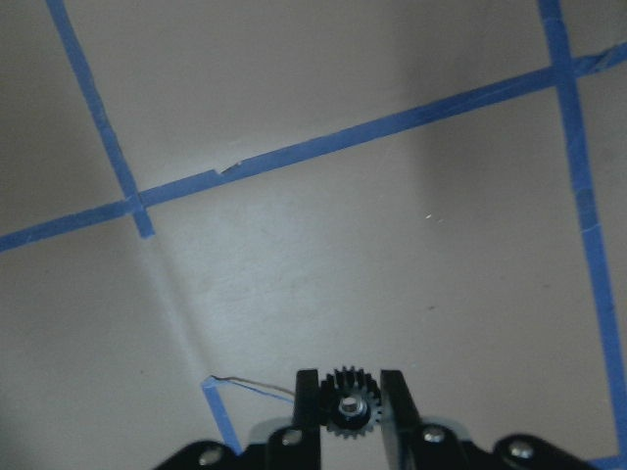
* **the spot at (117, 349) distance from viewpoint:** 30 cm
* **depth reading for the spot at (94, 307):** 30 cm
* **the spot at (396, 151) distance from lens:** 25 cm
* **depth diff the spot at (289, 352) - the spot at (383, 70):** 5 cm
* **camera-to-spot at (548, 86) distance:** 23 cm
